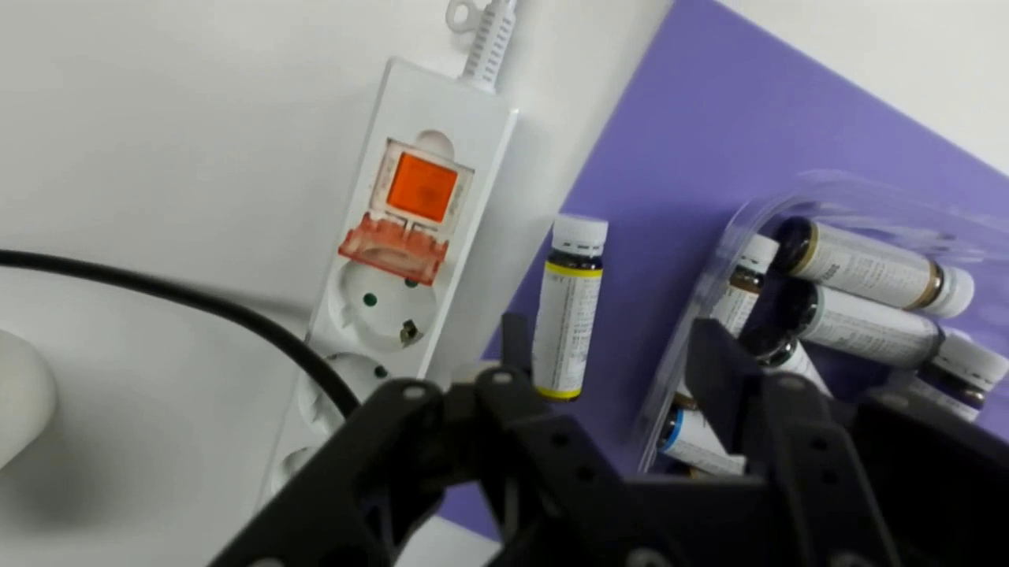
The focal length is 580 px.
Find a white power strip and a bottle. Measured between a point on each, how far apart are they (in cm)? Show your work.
White power strip: pixel (443, 123), depth ≈ 20.0 cm
Bottle: pixel (572, 272), depth ≈ 23.0 cm
Difference across the image ≈ 7.0 cm
Depth difference = 23.0 − 20.0 = 3.0 cm
Total distance = √(difference across the image² + depth difference²) = √(7.0² + 3.0²) = 7.6 cm
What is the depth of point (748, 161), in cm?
24.3
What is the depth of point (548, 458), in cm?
9.2
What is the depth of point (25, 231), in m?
0.25
